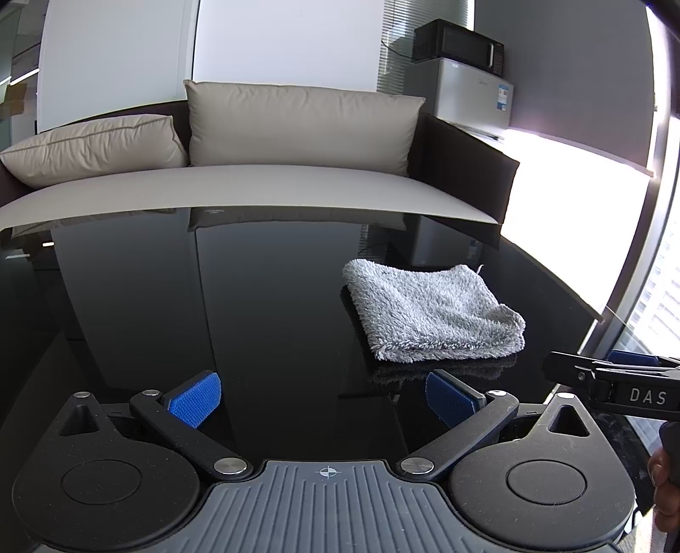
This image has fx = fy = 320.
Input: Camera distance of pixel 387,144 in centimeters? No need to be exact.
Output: 120
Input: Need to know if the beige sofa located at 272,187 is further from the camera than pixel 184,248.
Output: Yes.
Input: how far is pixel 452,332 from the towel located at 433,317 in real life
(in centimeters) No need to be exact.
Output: 3
